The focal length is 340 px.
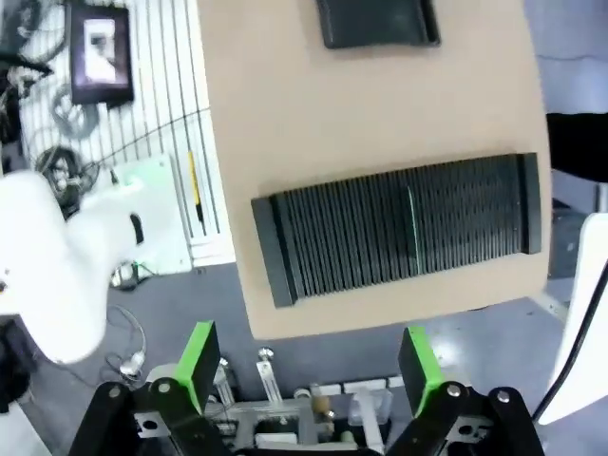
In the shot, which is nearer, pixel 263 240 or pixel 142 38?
pixel 263 240

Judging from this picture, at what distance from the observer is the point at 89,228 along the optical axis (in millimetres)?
411

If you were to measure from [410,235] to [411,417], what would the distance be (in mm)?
1662

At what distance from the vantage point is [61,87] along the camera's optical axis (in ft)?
1.905

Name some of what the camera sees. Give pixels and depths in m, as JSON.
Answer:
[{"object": "empty tray", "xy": [379, 21], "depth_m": 0.465}, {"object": "rack", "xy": [332, 238], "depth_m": 0.529}]

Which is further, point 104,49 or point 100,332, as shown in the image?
point 104,49

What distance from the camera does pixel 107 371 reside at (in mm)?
1621

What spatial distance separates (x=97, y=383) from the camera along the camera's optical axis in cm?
164.5

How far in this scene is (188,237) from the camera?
0.681m

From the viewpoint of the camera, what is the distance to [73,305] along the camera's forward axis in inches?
13.17

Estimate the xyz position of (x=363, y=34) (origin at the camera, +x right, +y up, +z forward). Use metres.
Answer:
(0.095, 0.323, 0.471)

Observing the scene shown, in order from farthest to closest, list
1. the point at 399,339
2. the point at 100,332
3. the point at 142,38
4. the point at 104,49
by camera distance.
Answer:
the point at 399,339 → the point at 142,38 → the point at 104,49 → the point at 100,332

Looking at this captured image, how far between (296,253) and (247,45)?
343 millimetres

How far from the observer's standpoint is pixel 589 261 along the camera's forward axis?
1.898 feet

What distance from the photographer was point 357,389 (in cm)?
158.3

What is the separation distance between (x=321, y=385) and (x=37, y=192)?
158.2 centimetres

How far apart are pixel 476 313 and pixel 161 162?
1601mm

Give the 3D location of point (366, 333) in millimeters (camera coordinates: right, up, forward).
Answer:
(297, -461, 1561)
